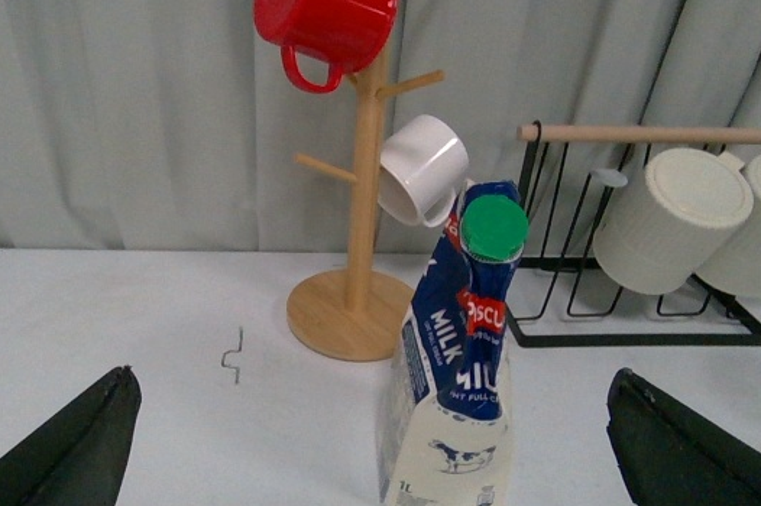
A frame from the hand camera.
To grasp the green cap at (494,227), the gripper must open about three centimetres.
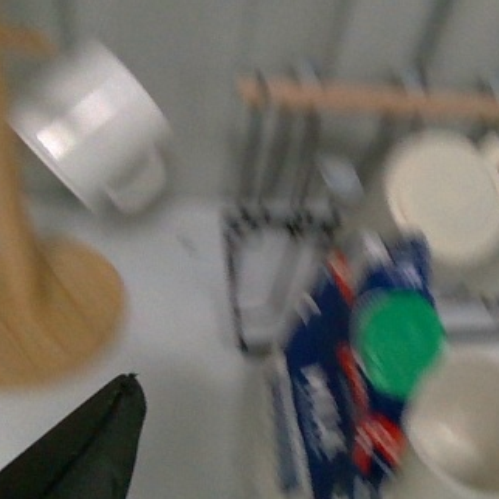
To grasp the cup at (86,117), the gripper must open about seven centimetres.
